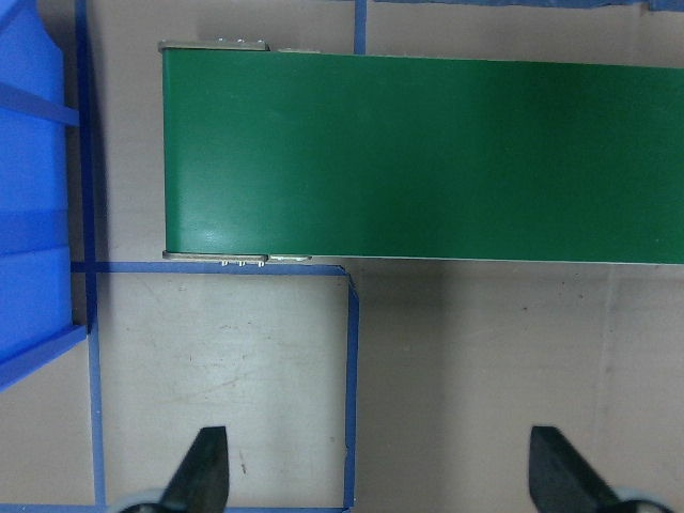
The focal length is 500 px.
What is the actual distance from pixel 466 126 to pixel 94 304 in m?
0.360

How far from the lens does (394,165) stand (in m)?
0.378

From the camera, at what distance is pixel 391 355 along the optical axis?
0.468m

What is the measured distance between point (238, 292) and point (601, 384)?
1.170 feet

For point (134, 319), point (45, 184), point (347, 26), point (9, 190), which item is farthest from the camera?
point (134, 319)

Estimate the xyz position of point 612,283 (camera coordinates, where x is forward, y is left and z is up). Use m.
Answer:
(0.465, -0.252, -0.024)

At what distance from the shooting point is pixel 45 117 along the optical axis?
381mm

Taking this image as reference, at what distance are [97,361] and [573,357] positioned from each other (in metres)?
0.448

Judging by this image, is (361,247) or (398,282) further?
(398,282)

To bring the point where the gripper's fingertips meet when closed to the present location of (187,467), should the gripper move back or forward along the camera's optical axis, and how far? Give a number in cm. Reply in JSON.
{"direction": "back", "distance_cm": 4.0}

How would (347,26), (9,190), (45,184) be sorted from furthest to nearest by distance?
(347,26), (45,184), (9,190)

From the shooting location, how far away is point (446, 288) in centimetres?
46.1

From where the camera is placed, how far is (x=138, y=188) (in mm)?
443

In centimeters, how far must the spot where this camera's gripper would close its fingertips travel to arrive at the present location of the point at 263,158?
26.3

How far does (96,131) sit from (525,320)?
0.425 metres

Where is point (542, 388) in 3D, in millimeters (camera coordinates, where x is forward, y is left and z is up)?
(476, -190, -125)

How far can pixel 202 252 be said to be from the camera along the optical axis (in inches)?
15.03

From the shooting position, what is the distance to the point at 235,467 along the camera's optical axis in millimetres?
477

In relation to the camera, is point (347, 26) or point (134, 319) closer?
point (347, 26)

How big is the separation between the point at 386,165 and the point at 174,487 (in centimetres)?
30.1

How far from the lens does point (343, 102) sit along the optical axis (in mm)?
371

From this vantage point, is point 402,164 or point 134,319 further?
point 134,319

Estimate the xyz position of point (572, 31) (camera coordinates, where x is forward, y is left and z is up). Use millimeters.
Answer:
(435, -200, 200)

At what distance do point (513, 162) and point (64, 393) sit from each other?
17.65 inches

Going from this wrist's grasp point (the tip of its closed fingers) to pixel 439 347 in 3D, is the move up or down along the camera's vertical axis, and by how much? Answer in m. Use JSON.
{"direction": "down", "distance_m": 0.027}

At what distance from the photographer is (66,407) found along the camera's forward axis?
0.466 meters

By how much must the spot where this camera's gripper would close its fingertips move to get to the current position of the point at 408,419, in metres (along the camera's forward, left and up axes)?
(0.316, -0.049, -0.097)
